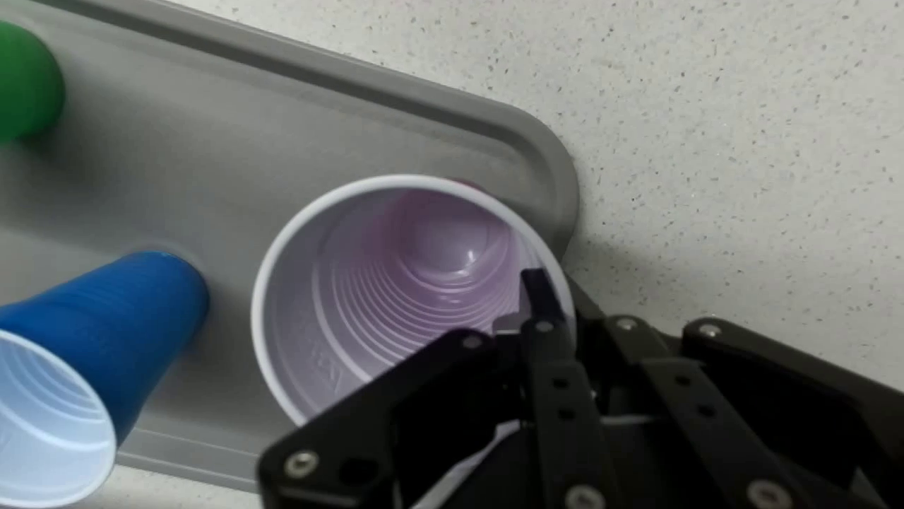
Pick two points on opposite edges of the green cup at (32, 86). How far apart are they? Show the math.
Physical size ≈ 5.1 cm
Edges: (32, 33), (32, 135)
Size in the image = 135 − 33 = 102 px
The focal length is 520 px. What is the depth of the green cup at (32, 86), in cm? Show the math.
Depth = focal length × physical size / size in the image = 520 × 5.1 / 102 = 26.0 cm
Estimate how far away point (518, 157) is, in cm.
28.6
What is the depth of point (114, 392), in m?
0.215
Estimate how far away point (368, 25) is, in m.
0.264
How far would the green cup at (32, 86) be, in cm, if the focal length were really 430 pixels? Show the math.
Depth = focal length × physical size / size in the image = 430 × 5.1 / 102 = 21.5 cm
